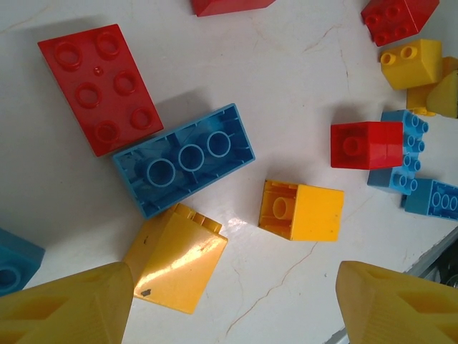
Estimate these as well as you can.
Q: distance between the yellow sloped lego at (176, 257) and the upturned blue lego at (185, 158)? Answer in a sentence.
I get 0.046 m.
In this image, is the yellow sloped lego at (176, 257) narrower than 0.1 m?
Yes.
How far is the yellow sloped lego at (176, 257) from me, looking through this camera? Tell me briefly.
Maybe 0.123 m.
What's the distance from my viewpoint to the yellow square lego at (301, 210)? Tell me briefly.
Somewhere near 0.156 m.
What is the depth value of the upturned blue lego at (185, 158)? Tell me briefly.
0.136 m or so.
